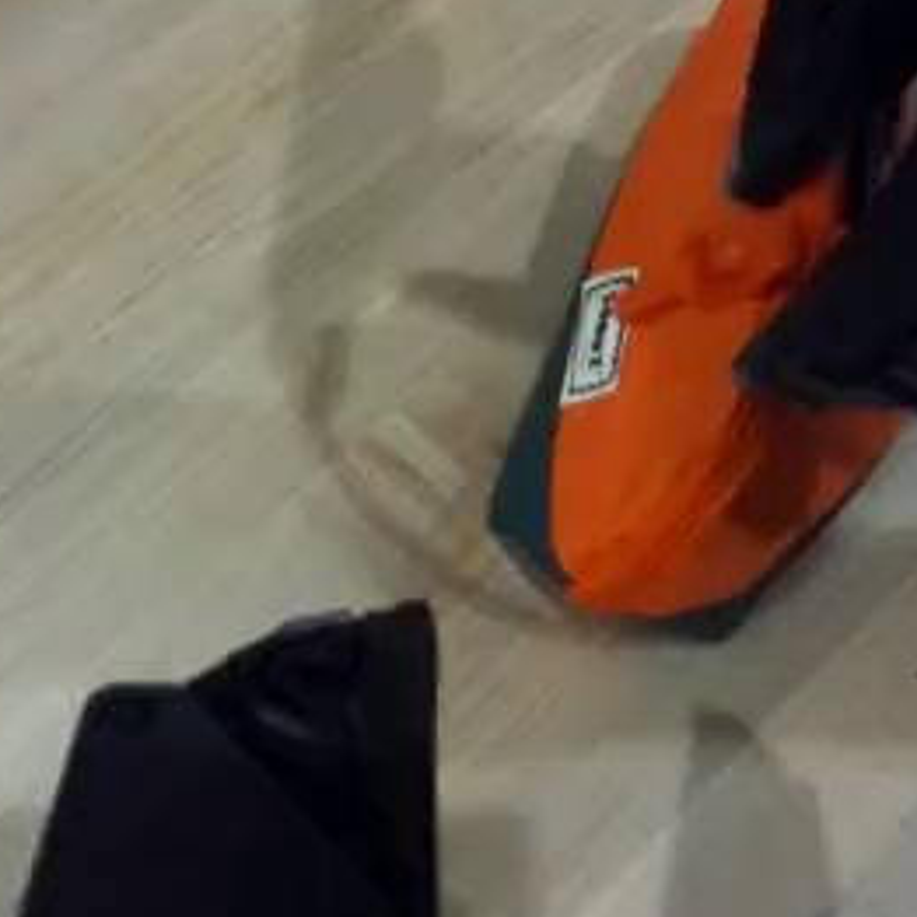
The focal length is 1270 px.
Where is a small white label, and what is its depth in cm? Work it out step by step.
Position in the image: (596, 351)
Edges: (587, 401), (610, 273)
Span in the image = sqrt((610 - 587)^2 + (401 - 273)^2) = 130 px
True span ≈ 3.6 cm
Depth = focal length * true span / span in the image = 1270 * 3.6 / 130 = 35.2 cm
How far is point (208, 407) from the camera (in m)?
0.360
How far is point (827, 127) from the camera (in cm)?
25.6
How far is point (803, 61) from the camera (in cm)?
25.5
